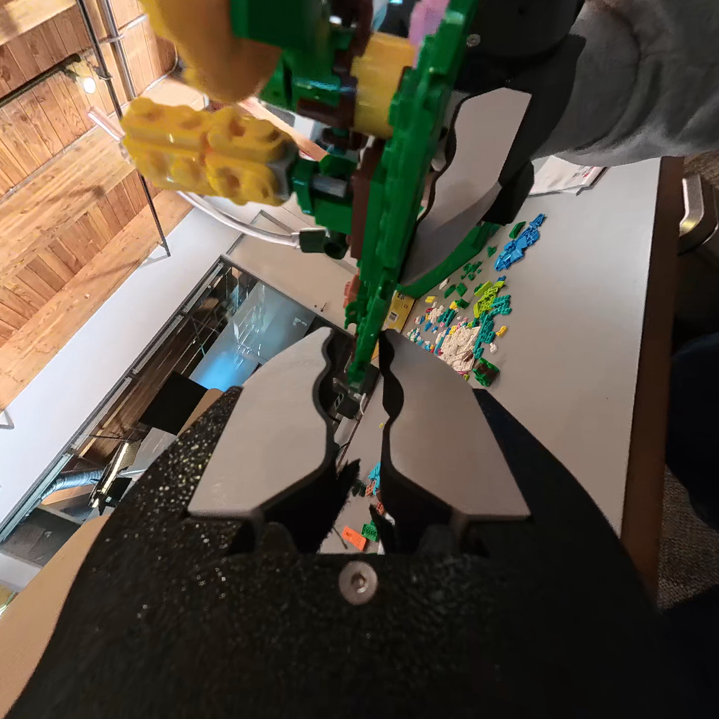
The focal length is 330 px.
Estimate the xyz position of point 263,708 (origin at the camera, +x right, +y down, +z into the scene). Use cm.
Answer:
(-1.1, 4.1, 3.9)

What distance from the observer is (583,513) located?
0.211ft

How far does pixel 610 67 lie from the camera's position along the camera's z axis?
0.179 meters

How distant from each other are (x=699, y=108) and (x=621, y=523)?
244mm

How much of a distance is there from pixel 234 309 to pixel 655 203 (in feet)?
14.733

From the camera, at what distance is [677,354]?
0.390 m

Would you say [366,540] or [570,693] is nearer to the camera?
[570,693]

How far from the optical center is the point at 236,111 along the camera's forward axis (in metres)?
0.071

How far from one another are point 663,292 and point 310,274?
4779 mm

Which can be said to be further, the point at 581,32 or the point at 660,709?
the point at 581,32

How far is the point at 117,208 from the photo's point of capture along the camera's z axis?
361.5 centimetres

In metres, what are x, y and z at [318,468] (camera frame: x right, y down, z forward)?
(-0.009, 0.024, 0.071)

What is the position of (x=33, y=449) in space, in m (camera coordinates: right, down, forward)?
(-3.224, 0.887, 3.172)

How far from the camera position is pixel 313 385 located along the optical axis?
95 millimetres

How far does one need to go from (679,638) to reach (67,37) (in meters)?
3.989

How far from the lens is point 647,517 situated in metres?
0.194

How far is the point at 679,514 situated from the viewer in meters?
0.740

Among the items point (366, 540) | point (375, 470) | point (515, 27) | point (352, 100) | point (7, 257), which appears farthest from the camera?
point (7, 257)

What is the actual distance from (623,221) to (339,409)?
63.9 centimetres

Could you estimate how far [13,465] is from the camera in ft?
10.137

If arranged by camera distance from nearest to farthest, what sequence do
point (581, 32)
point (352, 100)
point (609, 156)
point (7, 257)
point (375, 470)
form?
point (352, 100) < point (581, 32) < point (609, 156) < point (375, 470) < point (7, 257)

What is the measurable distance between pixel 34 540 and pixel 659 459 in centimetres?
504.4

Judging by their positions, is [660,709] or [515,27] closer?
[660,709]
